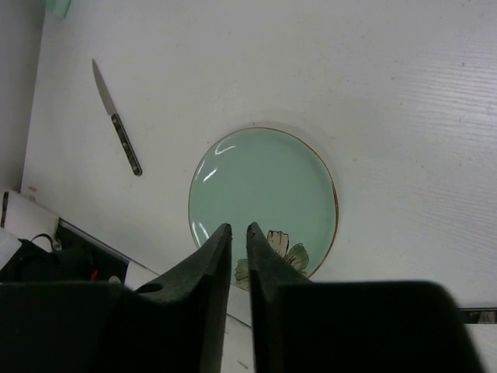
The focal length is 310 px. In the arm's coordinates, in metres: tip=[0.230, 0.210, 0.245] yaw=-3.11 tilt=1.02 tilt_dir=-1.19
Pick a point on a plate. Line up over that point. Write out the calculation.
Plate: pixel (259, 175)
Going straight down, the gripper lands at: (342, 214)
Error right in the picture ≈ -0.099 m
Error up in the picture ≈ 0.049 m
Picture right, in the arm's axes = (cos(yaw), sin(yaw)) = (cos(-3.11), sin(-3.11)) = (-1.000, -0.032)
Picture up, in the arm's axes = (-sin(yaw), cos(yaw)) = (0.032, -1.000)
Move = error right × picture right + error up × picture up = -0.099 × (-1.000, -0.032) + 0.049 × (0.032, -1.000) = (0.101, -0.046) m
Goal = tip + move = (0.230, 0.210) + (0.101, -0.046) = (0.331, 0.164) m
Distance to move = √(0.101² + (-0.046)²) = 0.111 m
Lined up already (within 0.02 m)? 0.111 ≥ 0.02, so no
